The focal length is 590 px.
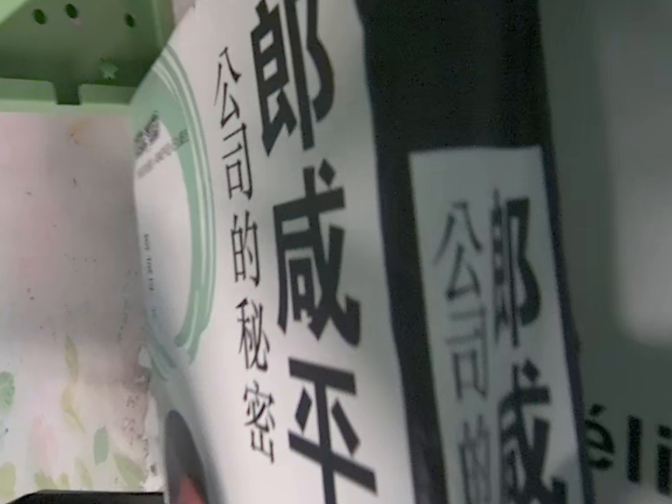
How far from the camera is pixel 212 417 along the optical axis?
0.157 meters

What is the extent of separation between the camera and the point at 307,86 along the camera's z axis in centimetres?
10.2

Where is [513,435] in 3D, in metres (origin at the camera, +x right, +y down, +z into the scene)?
(0.025, 0.025, 0.093)

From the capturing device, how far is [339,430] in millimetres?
101

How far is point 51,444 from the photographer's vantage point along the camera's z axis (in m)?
0.380

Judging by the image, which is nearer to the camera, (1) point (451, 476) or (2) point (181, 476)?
(1) point (451, 476)

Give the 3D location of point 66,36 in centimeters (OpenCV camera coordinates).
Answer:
(-10.8, -8.1, 22.0)

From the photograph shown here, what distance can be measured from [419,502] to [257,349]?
54 mm

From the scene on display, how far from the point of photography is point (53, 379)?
0.367 meters

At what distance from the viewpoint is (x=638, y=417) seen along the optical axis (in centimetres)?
13.8

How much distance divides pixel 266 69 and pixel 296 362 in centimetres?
5.4

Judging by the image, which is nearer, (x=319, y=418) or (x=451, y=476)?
(x=451, y=476)

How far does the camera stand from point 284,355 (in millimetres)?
120

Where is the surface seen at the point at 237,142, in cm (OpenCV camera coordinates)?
(-2.3, -2.3, 13.4)

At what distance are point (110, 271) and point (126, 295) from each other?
0.018 m

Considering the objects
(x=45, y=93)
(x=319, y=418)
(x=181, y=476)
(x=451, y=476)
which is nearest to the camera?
(x=451, y=476)

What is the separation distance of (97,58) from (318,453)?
0.190 m

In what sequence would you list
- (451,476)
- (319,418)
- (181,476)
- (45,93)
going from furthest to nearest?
(45,93), (181,476), (319,418), (451,476)

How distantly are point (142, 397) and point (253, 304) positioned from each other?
20.7 centimetres

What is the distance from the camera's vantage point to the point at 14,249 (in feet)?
1.243

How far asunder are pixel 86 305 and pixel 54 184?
0.073 metres

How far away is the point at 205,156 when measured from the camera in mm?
149
